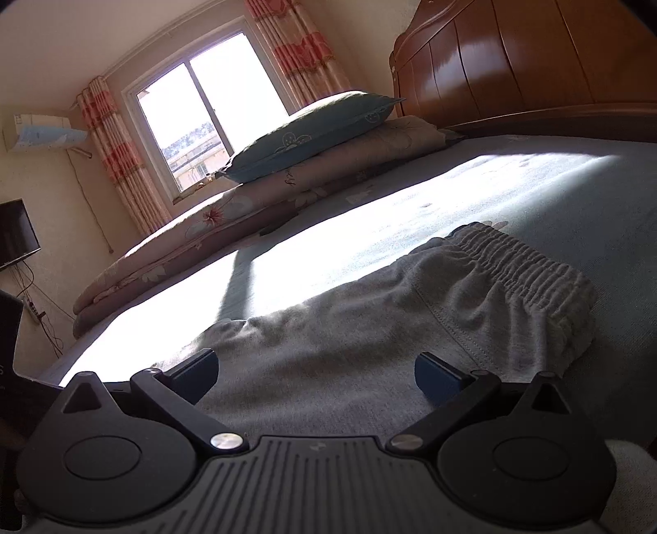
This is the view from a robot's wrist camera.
[request] If you measured straight from the pants at (349,353) to the folded floral quilt at (197,238) with a ruler, what would you get? Roughly is fine. Tell me briefly.
[reply] About 106 centimetres.
[request] If you measured straight from the point at (198,233) to the point at (125,405) with a ruler, what would you get? Roughly is fine. Tell me briefly.
[reply] About 113 centimetres.
[request] If you measured straight from the gathered waistband at (530,267) to the teal pillow at (312,136) with a ruler, what would you get? Roughly is fine. Tell me briefly.
[reply] About 97 centimetres.
